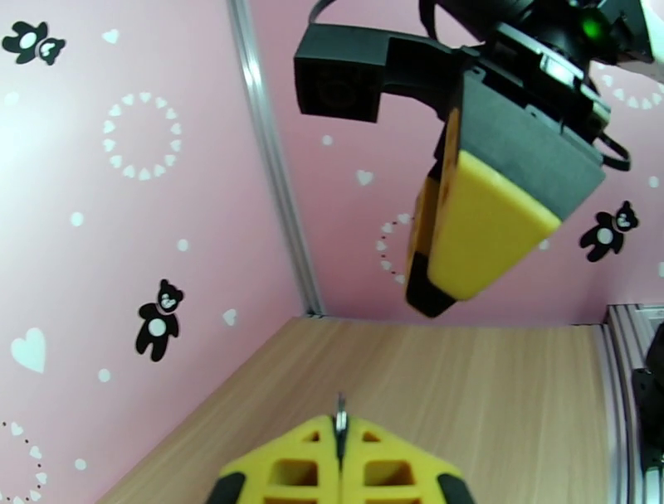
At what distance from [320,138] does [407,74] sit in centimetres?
62.6

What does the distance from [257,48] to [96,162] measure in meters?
0.488

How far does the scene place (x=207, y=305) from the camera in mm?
657

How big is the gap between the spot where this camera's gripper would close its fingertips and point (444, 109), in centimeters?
14.8

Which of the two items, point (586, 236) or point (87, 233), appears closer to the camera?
point (87, 233)

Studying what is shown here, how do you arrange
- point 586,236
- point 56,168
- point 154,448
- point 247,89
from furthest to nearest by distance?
1. point 247,89
2. point 586,236
3. point 154,448
4. point 56,168

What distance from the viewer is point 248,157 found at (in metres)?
0.767

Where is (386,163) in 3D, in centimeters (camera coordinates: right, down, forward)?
(9.8, -19.8, 69.8)

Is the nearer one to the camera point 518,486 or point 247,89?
point 518,486

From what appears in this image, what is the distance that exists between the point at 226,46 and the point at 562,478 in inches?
40.69

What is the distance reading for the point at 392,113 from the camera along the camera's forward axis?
647 millimetres

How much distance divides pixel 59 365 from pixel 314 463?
0.538 m

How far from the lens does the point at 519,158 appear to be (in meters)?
0.087

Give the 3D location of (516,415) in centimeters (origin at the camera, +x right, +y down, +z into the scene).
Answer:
(25.3, 22.1, 40.9)

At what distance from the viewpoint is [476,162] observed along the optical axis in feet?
0.284

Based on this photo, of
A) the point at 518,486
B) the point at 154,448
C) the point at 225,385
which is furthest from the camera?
the point at 225,385

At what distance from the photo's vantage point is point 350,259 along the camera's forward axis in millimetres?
833

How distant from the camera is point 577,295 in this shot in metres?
0.591

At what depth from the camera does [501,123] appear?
9.1 centimetres

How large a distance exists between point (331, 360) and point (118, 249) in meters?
0.446

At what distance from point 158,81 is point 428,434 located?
0.773 meters

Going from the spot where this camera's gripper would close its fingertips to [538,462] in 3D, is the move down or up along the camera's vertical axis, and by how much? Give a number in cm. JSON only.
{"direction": "down", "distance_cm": 20.6}

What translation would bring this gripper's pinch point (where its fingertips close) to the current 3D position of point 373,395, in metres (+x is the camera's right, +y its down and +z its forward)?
(0.054, 0.174, 0.450)

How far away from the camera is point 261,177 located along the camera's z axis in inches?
31.75

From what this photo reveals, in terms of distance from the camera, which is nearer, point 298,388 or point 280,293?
point 298,388

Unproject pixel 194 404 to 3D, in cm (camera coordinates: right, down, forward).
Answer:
(-28.5, 28.6, 59.9)

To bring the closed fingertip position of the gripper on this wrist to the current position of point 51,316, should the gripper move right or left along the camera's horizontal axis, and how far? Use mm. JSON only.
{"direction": "left", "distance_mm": 437}
